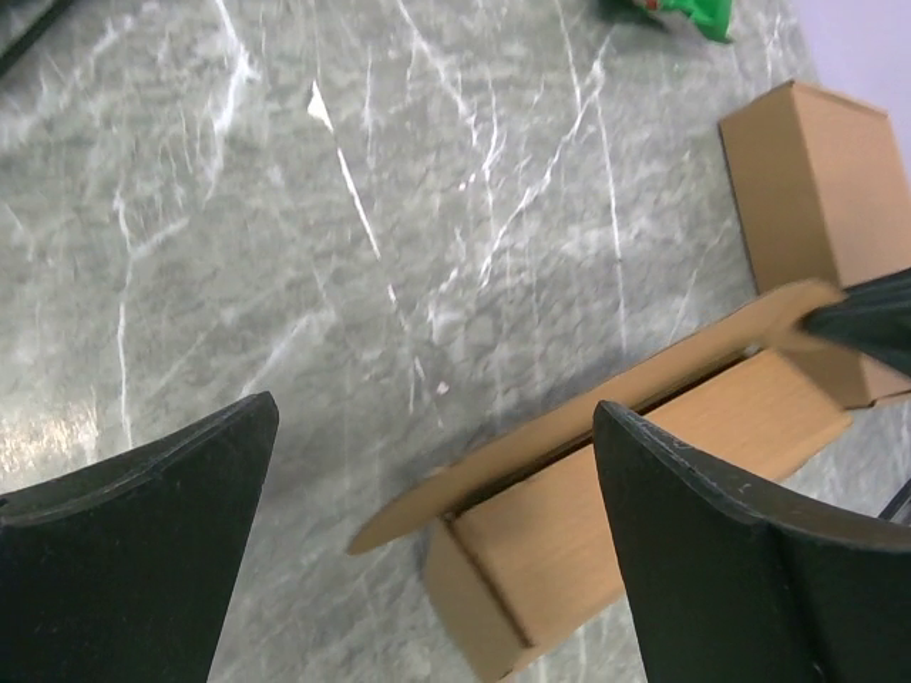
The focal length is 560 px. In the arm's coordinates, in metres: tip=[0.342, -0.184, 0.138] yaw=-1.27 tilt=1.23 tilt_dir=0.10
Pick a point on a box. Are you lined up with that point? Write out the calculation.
Box: pixel (814, 157)
Spot straight below the gripper: (305, 452)
Error right in the image ≈ 0.355 m
Error up in the image ≈ 0.245 m
Image right, in the arm's axes = (cos(yaw), sin(yaw)) = (cos(-1.27), sin(-1.27)) = (0.296, -0.955)
Image up, in the arm's axes = (-sin(yaw), cos(yaw)) = (0.955, 0.296)
Move = error right × image right + error up × image up = 0.355 × (0.296, -0.955) + 0.245 × (0.955, 0.296) = (0.339, -0.267) m
New position = tip + move = (0.342, -0.184) + (0.339, -0.267) = (0.681, -0.451) m
Distance to move = √(0.339² + (-0.267)²) = 0.432 m
Lined up (within 0.02 m)? 0.432 ≥ 0.02, so no
